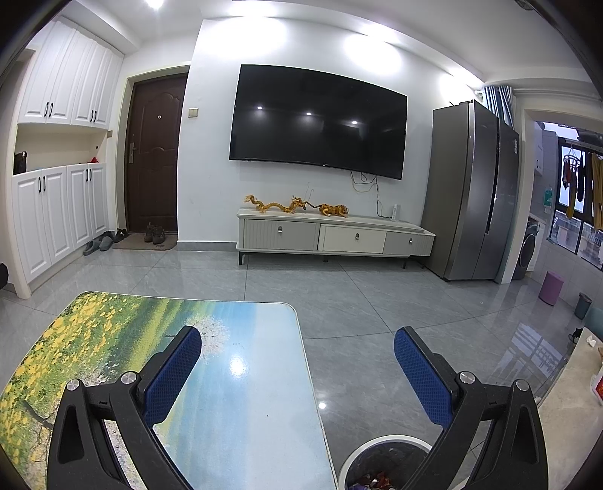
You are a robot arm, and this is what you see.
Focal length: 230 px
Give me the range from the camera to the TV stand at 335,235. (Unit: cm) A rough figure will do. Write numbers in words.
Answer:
One hundred eighty-nine centimetres.
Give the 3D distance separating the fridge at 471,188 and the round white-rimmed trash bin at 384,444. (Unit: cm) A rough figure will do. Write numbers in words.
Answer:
Two hundred five centimetres.
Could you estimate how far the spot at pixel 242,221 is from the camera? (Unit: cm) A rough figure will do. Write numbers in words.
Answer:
One hundred seventy-one centimetres.
